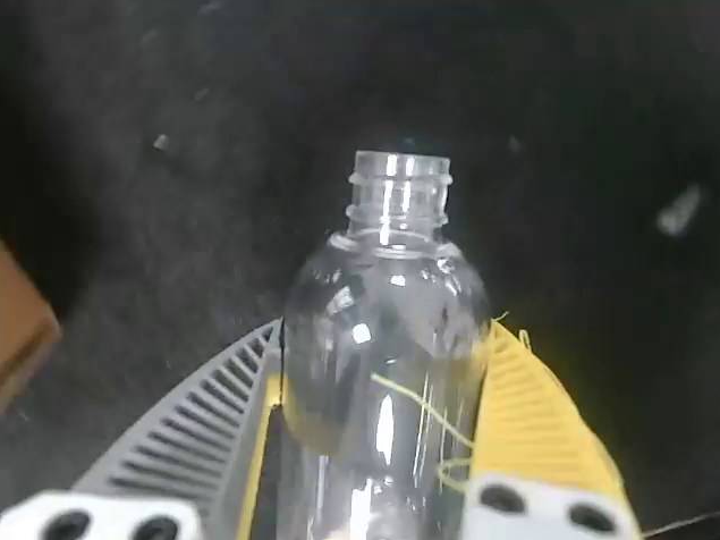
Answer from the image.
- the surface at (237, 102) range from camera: 118 millimetres
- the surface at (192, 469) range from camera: 83 millimetres
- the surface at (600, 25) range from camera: 114 millimetres
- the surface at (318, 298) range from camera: 108 millimetres
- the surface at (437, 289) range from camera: 106 millimetres
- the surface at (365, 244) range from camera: 106 millimetres
